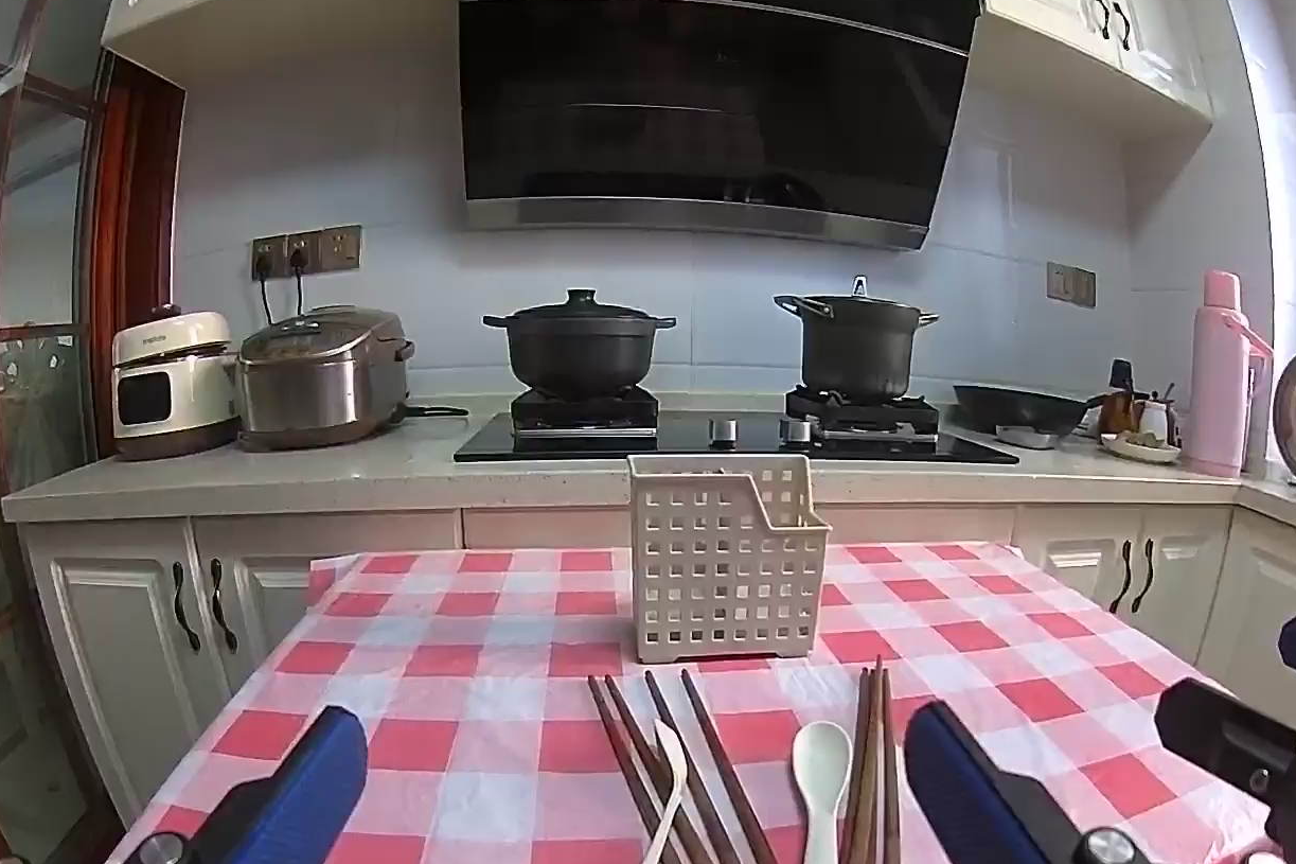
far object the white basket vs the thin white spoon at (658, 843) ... the white basket
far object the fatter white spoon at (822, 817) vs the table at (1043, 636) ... the table
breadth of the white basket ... 15 centimetres
